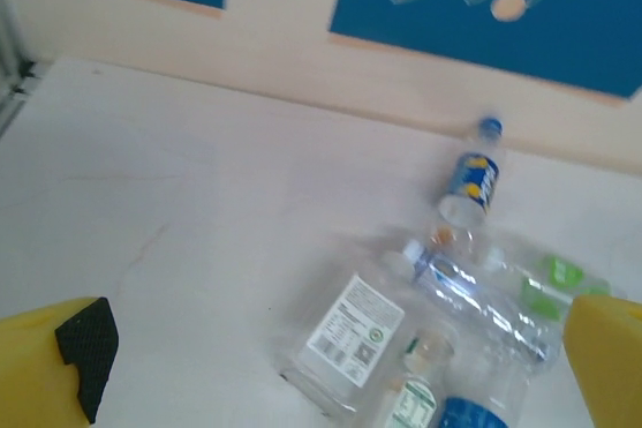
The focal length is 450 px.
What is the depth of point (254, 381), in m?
0.415
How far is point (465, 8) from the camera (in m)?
0.511
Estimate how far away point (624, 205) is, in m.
0.662
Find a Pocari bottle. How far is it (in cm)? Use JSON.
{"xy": [465, 203], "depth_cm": 52.4}
